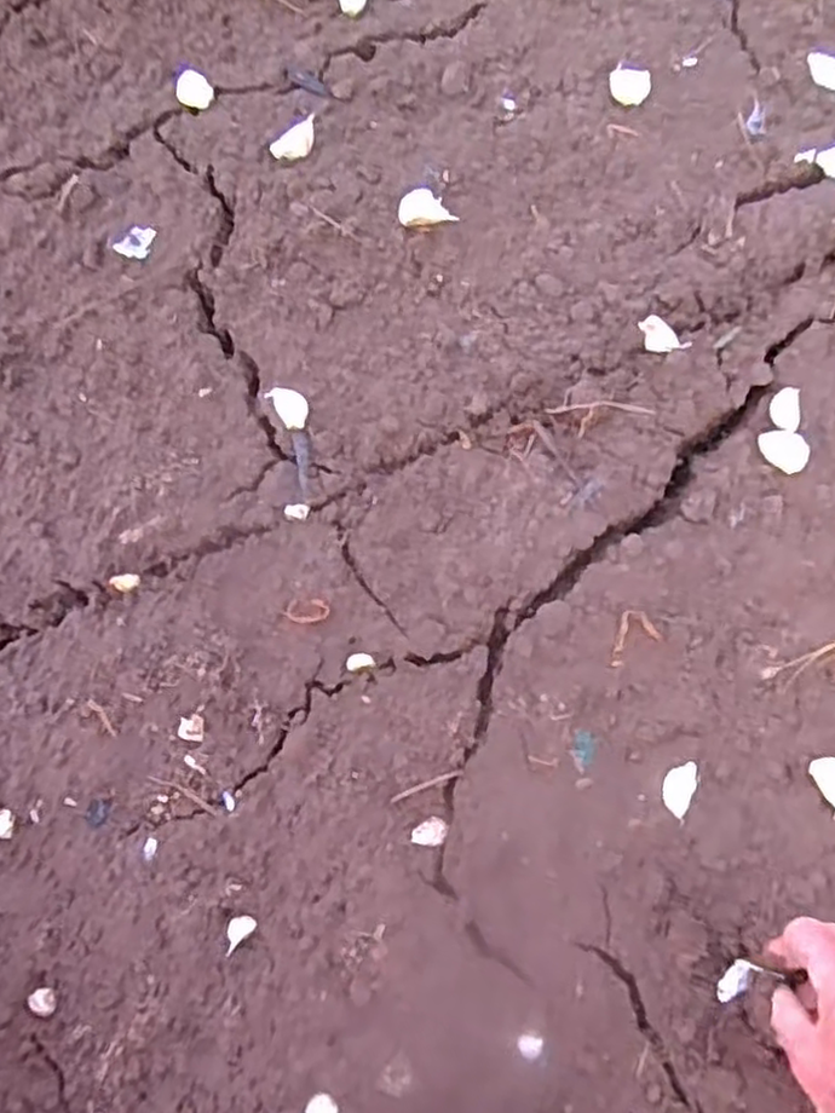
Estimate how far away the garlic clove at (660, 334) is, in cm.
58.2
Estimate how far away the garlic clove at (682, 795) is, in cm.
50.8
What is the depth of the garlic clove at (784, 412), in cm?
57.6
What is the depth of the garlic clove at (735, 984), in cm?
45.6
